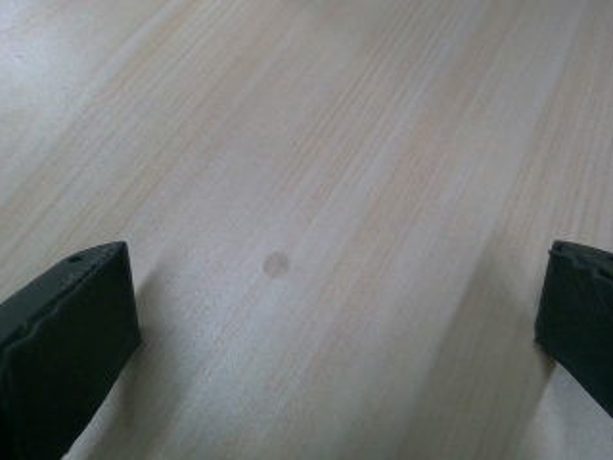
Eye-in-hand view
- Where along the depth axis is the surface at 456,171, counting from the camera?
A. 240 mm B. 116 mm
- B
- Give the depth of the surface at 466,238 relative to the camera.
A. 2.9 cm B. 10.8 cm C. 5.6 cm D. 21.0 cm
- B
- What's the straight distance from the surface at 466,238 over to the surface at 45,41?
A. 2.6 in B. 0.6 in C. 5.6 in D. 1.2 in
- C
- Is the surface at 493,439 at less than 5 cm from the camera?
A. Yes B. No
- B
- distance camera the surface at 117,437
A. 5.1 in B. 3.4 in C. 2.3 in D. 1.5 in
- B
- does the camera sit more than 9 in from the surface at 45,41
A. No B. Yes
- A
